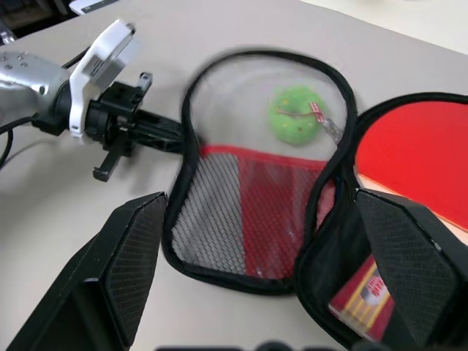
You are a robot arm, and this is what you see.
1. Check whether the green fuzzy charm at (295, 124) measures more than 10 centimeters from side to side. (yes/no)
No.
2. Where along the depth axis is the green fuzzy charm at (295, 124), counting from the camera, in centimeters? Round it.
About 31 centimeters.
